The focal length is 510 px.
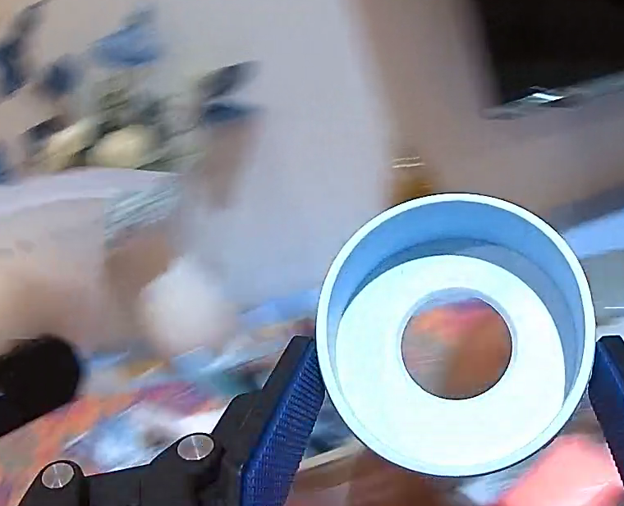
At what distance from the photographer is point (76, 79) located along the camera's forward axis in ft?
1.548

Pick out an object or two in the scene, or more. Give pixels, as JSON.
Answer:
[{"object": "smooth white-blue tape roll", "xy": [456, 345]}]

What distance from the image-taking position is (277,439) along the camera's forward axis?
3.66 inches

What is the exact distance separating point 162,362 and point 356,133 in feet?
1.142

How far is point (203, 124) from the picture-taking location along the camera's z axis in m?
0.504

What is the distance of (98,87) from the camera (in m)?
0.472

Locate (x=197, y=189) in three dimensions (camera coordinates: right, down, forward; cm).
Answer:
(-13.0, -6.8, 55.4)

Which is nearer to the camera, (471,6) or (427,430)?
(427,430)

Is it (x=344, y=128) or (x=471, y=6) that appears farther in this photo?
(x=344, y=128)

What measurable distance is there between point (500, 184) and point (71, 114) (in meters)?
0.471

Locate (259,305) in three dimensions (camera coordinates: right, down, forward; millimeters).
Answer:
(-64, 63, 610)

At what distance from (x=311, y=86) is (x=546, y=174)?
10.82 inches

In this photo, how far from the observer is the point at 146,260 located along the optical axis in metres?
0.480

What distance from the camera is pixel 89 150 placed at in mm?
443

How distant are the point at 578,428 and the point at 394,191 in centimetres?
34.5

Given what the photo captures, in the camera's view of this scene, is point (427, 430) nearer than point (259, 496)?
No

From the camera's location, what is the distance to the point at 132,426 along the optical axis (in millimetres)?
425

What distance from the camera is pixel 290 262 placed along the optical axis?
0.590 metres
